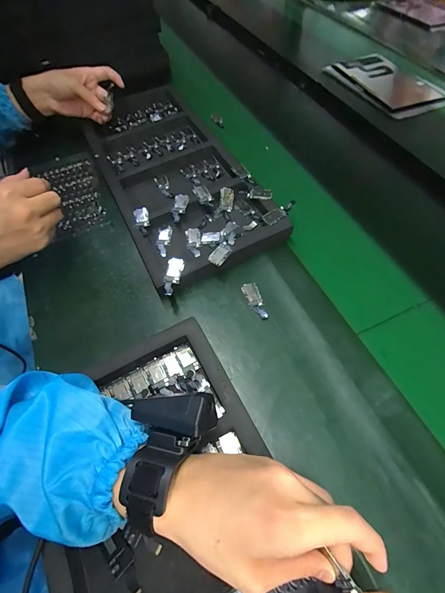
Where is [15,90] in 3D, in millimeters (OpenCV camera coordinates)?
(-376, -375, 534)

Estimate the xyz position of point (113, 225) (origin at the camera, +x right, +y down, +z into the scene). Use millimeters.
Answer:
(-182, -119, 492)

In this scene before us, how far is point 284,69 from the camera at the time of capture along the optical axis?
2.722 feet

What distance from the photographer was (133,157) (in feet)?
1.899

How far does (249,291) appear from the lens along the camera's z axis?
0.421 m

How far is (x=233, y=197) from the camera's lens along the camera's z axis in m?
0.489

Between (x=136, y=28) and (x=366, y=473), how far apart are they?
98.5 centimetres

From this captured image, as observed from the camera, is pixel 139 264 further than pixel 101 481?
Yes

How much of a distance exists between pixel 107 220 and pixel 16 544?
0.469 m

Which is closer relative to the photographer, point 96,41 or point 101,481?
point 101,481

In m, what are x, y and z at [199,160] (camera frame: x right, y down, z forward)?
(-0.044, -0.255, 0.551)

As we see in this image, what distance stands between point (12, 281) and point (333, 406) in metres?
0.569

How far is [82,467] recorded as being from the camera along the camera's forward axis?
217 mm

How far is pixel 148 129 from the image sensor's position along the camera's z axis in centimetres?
60.6

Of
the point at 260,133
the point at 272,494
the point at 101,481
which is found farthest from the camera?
the point at 260,133

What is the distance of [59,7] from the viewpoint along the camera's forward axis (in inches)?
22.41

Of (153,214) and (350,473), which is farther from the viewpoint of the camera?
(153,214)

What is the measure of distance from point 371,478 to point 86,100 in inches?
29.57

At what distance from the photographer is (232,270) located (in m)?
0.443

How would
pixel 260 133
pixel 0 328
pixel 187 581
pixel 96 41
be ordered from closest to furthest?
pixel 187 581
pixel 0 328
pixel 96 41
pixel 260 133

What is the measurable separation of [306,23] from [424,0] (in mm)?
521

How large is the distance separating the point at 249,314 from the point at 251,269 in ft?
0.248

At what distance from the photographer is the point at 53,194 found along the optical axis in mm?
374
